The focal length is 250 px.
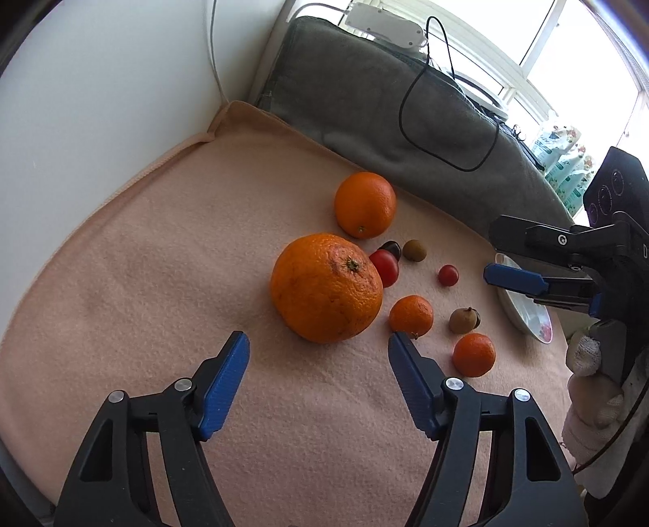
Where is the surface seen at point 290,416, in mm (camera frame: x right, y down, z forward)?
(-16, 82, 122)

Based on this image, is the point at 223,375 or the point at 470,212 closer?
the point at 223,375

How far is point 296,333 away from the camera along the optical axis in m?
0.158

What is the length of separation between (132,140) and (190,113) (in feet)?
0.297

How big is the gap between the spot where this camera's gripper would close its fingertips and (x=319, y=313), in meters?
0.011

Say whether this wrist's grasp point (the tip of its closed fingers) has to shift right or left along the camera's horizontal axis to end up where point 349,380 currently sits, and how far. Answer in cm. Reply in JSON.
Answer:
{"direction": "right", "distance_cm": 2.0}

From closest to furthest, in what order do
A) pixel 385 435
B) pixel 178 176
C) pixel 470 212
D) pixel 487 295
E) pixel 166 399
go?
pixel 166 399
pixel 385 435
pixel 178 176
pixel 487 295
pixel 470 212

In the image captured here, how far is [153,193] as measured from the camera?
0.591 feet

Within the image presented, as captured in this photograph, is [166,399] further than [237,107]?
No

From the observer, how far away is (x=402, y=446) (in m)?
0.129

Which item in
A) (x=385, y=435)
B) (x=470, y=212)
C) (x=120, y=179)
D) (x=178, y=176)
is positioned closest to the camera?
(x=385, y=435)

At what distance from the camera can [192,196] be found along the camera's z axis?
198 mm

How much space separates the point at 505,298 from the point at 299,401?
1.034 ft

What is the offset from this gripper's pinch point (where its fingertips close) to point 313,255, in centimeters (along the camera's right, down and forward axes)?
(-0.3, -4.3, 1.1)

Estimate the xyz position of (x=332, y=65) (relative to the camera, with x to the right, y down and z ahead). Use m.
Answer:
(0.018, -0.281, 0.258)

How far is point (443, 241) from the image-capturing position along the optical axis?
0.336m

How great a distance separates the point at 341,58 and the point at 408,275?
30.2 centimetres

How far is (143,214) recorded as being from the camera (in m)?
0.163

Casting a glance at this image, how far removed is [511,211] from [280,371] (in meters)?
0.439

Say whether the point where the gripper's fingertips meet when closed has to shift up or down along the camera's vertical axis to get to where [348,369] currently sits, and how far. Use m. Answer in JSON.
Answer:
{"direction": "down", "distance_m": 0.032}

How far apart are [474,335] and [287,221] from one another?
20.1cm

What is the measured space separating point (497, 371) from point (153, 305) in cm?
32.8

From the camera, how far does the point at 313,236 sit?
0.509 feet

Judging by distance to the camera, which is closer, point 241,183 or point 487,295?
point 241,183

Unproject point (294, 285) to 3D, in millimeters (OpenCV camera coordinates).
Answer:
(-14, 9, 138)

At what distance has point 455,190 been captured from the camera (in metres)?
0.328

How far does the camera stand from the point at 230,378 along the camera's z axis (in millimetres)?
85
